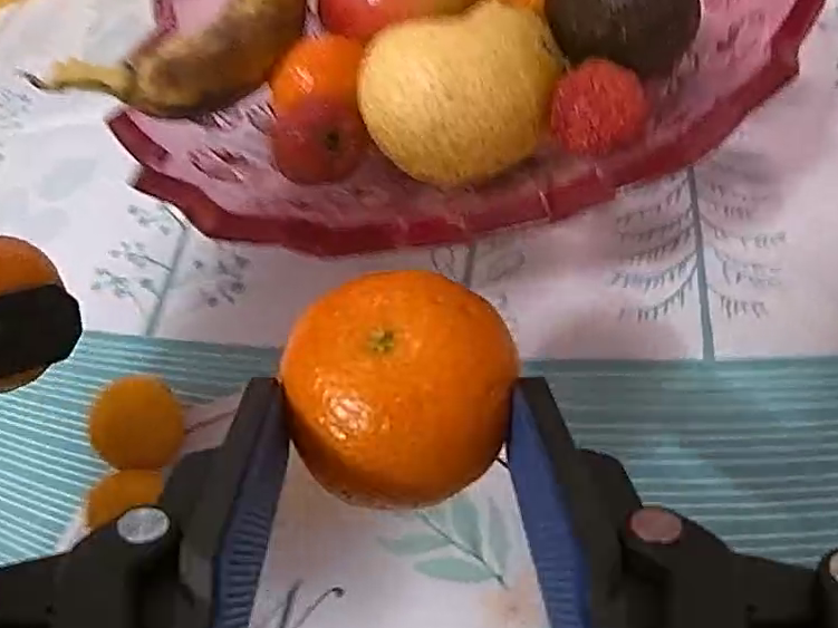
1. As a shutter curtain closes across the frame starting from the right, which is hidden last, the yellow pear at x=452, y=96 or the red fruit at x=601, y=106?
the yellow pear
2. In a horizontally flipped print of this photo, which half, left or right, should you tell a friend to check for the red fruit at x=601, y=106?
left
